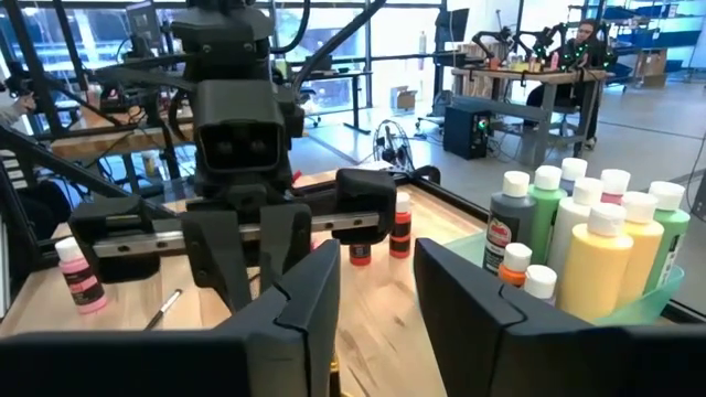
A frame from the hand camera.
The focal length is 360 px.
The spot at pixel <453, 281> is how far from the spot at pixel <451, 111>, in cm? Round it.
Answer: 378 centimetres
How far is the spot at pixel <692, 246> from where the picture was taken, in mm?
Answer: 2069 millimetres
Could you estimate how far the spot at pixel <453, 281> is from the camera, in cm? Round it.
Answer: 8 centimetres
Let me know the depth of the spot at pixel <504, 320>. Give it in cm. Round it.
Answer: 6 centimetres
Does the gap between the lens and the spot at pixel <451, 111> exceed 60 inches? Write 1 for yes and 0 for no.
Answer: 1
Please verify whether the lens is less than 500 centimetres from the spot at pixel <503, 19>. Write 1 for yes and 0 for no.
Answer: 1
